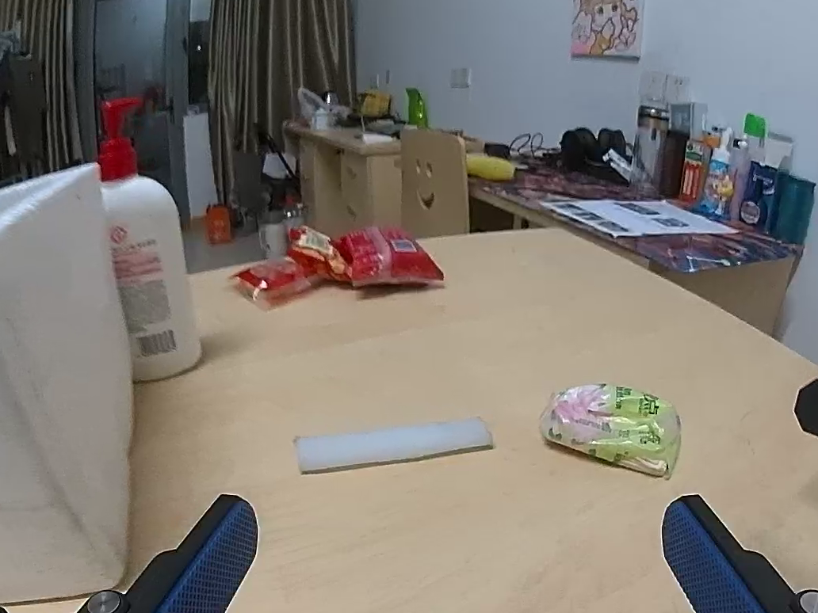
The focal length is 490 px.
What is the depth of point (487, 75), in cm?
176.9
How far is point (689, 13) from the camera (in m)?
0.926
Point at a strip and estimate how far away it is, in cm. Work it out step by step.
Pixel: (392, 443)
Edges: (297, 457), (491, 434)
Apparent size = √((491 − 297)² + (457 − 434)²) = 195 px
Physical size ≈ 11.0 cm
Distance from the camera = focal length × physical size ÷ apparent size = 490 × 11.0 ÷ 195 = 27.6 cm
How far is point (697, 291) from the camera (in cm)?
63.6
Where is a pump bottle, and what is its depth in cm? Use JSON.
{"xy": [150, 274], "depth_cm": 27.2}
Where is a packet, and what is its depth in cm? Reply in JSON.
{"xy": [611, 428], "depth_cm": 26.2}
